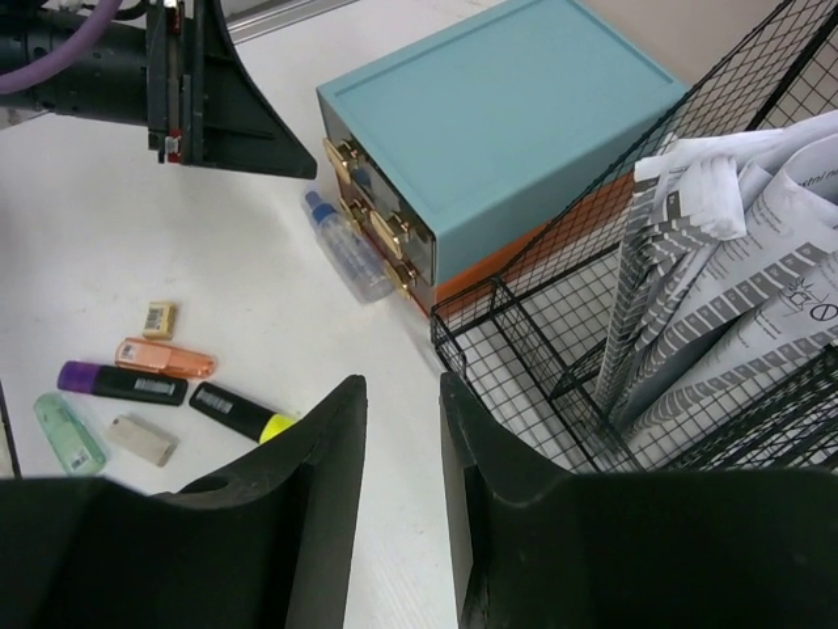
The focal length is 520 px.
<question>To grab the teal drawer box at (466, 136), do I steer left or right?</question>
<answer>right</answer>
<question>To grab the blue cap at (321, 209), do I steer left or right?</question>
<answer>left</answer>
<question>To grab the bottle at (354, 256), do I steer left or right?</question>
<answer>left</answer>
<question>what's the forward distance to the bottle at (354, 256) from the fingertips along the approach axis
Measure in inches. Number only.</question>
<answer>10.3</answer>
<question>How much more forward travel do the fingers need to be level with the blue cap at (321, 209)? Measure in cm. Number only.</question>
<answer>31.2</answer>
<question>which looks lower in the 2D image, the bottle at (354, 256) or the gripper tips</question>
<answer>the gripper tips</answer>
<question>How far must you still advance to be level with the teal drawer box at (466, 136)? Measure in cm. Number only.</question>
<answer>25.0</answer>
